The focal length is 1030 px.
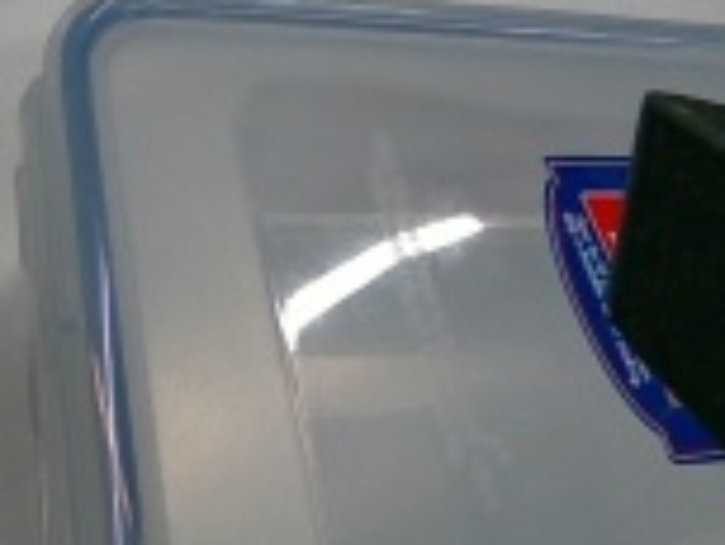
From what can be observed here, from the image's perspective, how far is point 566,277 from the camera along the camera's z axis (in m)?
0.176

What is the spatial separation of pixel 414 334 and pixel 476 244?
0.071 ft

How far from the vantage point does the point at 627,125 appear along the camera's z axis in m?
0.199

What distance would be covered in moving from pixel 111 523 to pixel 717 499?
0.091 metres

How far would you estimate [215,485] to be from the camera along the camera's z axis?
134mm

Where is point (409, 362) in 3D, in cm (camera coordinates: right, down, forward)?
(0.6, 1.3, 15.6)

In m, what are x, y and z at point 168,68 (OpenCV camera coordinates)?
(-0.032, -0.033, 0.163)

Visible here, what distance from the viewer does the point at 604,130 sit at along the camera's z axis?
196mm

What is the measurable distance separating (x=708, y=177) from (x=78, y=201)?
0.083 metres

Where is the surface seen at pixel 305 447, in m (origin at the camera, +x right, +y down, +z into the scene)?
(-0.008, 0.023, 0.143)

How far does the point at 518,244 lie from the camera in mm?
176

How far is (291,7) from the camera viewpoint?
176 mm

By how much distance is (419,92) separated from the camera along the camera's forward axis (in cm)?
18.2

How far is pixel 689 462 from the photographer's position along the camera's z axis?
0.550 ft

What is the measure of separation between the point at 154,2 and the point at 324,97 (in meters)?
0.033

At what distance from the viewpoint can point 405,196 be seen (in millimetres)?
171
